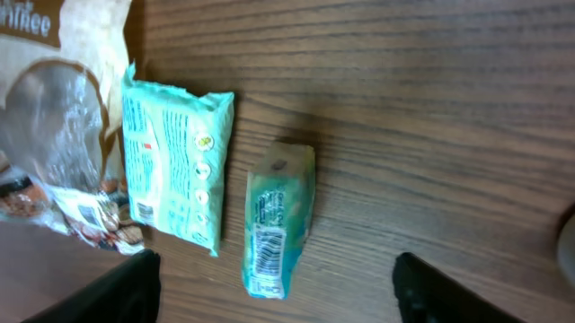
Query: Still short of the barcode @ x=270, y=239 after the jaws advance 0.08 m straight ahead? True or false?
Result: false
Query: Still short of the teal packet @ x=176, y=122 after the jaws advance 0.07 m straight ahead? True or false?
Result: true
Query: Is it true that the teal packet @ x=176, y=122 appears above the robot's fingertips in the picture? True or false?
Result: true
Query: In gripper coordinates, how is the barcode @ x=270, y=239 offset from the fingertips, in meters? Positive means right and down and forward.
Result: (-0.007, 0.024, 0.043)
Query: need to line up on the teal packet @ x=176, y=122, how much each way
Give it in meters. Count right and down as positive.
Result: (-0.063, -0.021)
